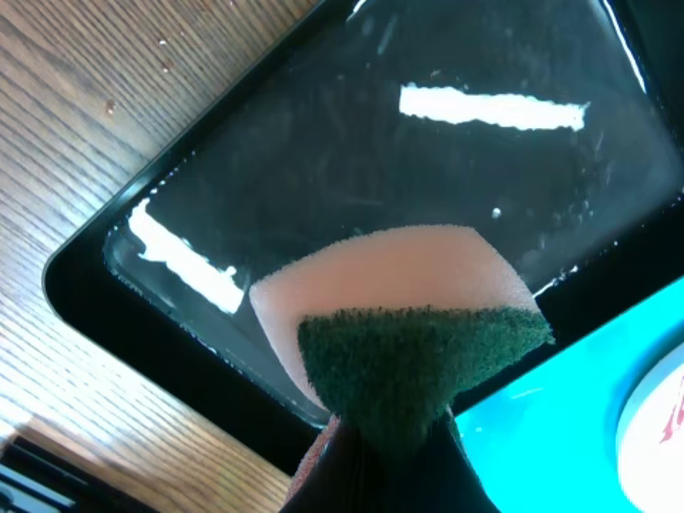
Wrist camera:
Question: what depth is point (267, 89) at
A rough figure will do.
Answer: Around 20 cm

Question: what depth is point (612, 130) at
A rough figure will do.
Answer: Around 21 cm

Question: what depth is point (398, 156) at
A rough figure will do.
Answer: Around 21 cm

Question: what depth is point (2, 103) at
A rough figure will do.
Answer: Around 21 cm

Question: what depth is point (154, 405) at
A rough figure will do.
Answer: Around 29 cm

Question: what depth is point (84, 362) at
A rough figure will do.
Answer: Around 28 cm

